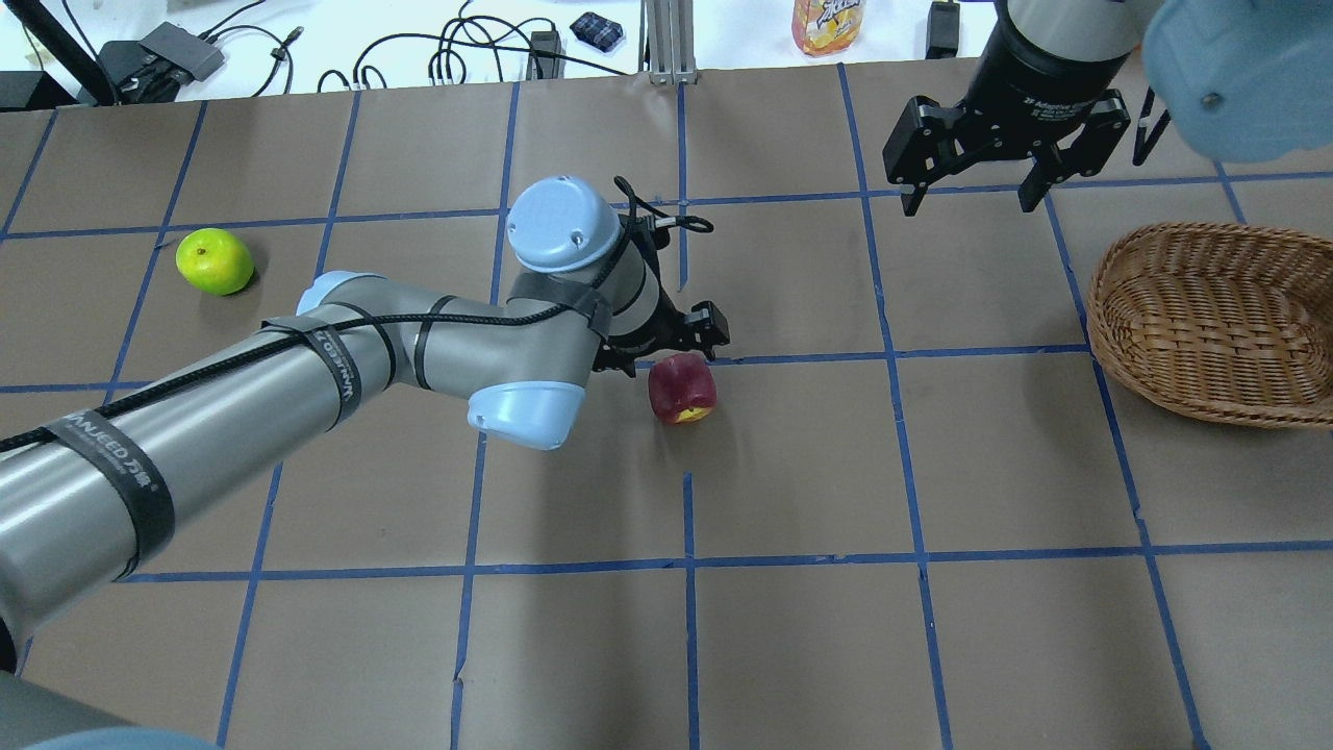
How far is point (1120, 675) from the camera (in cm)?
71.9
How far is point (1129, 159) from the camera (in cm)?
97.2
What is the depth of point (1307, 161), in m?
0.95
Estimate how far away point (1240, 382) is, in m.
0.82
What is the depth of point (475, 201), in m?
1.00
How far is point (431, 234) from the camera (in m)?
0.98
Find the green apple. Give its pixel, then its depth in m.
(212, 260), 0.905 m
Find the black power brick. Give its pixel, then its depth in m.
(544, 41), 1.212 m
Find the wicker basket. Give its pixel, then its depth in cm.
(1223, 320), 84.9 cm
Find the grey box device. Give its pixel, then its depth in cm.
(156, 68), 122.9 cm
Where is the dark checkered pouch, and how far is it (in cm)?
(604, 34), 120.4 cm
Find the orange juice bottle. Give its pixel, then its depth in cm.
(820, 27), 113.6 cm
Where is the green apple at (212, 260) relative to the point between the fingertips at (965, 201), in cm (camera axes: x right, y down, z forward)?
-80.0, -0.6, 33.6
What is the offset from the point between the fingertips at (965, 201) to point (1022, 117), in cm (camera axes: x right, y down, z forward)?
-2.0, -1.9, -13.2
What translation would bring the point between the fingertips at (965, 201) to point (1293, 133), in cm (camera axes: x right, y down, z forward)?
0.5, 4.4, -29.4
